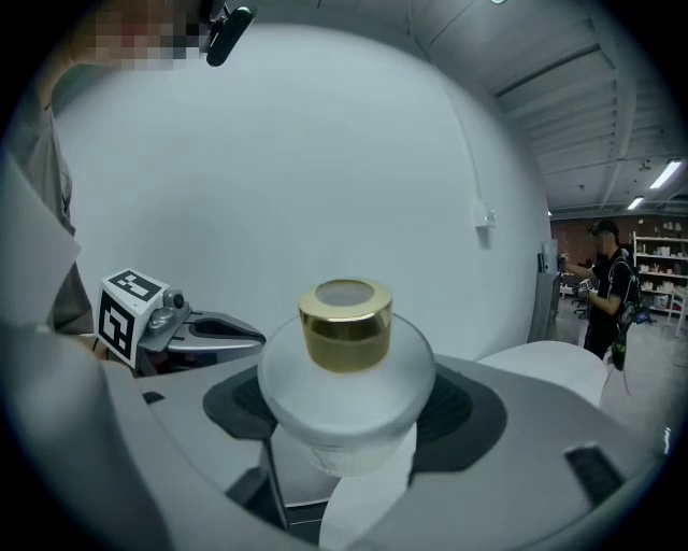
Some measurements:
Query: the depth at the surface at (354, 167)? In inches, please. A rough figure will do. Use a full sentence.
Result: The camera is separated from the surface at (354, 167) by 13 inches.
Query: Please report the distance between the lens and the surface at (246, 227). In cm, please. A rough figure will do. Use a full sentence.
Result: The camera is separated from the surface at (246, 227) by 28 centimetres.
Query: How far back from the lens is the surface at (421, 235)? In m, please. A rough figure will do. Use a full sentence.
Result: Along the camera's viewing axis, the surface at (421, 235) is 0.41 metres out.
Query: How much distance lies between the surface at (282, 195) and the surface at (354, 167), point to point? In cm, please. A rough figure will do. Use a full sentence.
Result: The actual distance between the surface at (282, 195) and the surface at (354, 167) is close to 18 centimetres.
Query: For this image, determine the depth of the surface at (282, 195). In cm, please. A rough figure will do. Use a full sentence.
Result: Along the camera's viewing axis, the surface at (282, 195) is 30 centimetres out.
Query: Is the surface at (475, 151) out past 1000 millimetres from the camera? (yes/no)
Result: no
